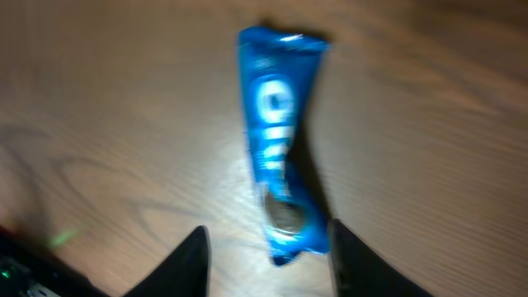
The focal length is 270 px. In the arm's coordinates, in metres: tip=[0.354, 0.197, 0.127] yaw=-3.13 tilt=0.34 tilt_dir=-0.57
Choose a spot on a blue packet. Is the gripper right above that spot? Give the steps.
Blue packet: pixel (279, 56)
Spot straight below the gripper: (309, 151)
Error right in the image ≈ -0.021 m
Error up in the image ≈ 0.073 m
Image right, in the arm's axes = (cos(yaw), sin(yaw)) = (cos(-3.13), sin(-3.13)) = (-1.000, -0.012)
Image up, in the arm's axes = (-sin(yaw), cos(yaw)) = (0.012, -1.000)
Move = error right * image right + error up * image up = -0.021 * (-1.000, -0.012) + 0.073 * (0.012, -1.000) = (0.022, -0.073) m
Target = tip + move = (0.354, 0.197) + (0.022, -0.073) = (0.376, 0.124) m
Length of the move = sqrt(0.022^2 + (-0.073)^2) = 0.076 m
Lined up (within 0.02 m)? 0.076 >= 0.02, so no
